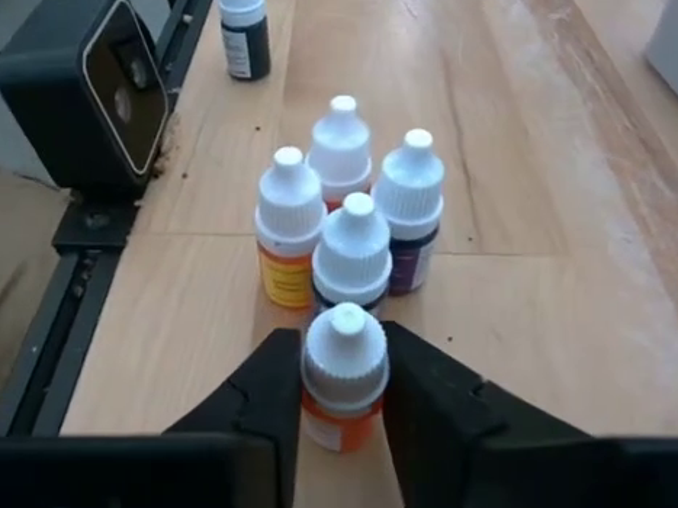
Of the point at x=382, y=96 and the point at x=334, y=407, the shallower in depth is the point at x=334, y=407.
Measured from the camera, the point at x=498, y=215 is 0.158 m away.
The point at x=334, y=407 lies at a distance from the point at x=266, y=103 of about 0.138 m.
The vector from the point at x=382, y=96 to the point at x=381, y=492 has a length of 0.148 m.
